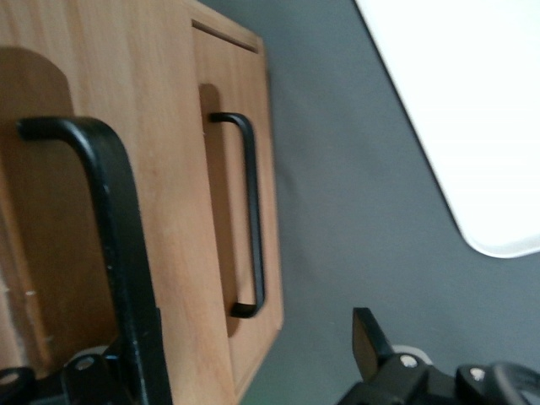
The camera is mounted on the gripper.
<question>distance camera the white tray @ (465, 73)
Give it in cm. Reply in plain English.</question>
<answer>The depth is 29.2cm.</answer>
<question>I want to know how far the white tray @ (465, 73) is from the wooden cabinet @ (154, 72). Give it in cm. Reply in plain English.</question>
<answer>27.0cm or so.</answer>
